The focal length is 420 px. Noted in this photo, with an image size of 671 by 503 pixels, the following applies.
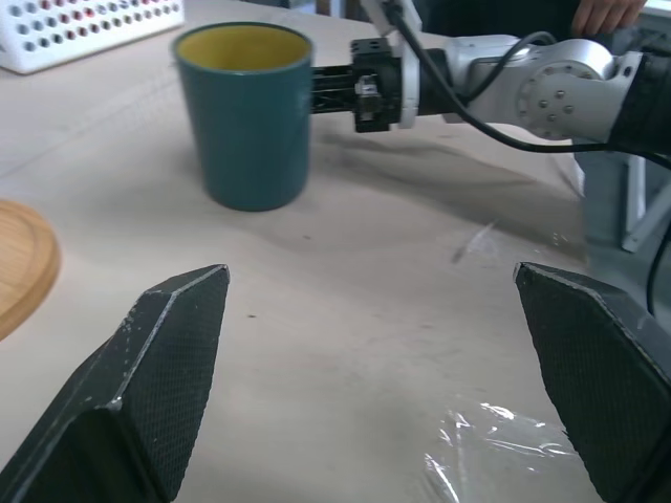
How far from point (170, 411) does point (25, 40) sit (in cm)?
47.8

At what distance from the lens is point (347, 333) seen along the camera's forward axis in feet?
0.669

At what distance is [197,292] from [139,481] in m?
0.034

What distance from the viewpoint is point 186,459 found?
0.240 feet

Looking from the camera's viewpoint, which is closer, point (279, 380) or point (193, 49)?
point (279, 380)

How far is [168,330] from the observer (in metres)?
0.069

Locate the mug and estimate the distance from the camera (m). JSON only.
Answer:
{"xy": [247, 116], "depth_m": 0.231}

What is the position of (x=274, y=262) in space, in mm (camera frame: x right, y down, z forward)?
(-35, 6, 238)

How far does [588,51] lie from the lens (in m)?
0.246

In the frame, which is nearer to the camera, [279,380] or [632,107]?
[279,380]

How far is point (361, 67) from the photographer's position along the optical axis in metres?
0.272

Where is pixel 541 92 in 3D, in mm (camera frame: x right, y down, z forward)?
(131, -101, 258)

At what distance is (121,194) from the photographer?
27.6cm

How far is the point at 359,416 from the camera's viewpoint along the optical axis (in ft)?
0.568

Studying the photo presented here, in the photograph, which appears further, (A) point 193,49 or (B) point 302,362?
(A) point 193,49

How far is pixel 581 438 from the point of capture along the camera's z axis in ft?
0.243

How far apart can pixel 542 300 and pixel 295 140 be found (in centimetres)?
19.9

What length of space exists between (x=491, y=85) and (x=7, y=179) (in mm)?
333
